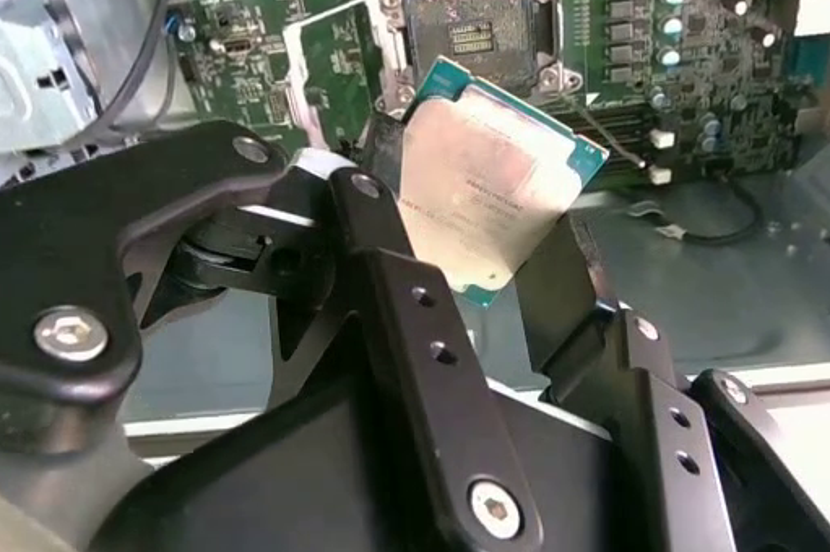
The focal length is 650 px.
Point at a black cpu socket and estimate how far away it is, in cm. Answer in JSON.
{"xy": [468, 18], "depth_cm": 29.7}
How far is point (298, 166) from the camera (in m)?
0.118
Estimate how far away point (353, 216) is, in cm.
10.2
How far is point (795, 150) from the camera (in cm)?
32.9
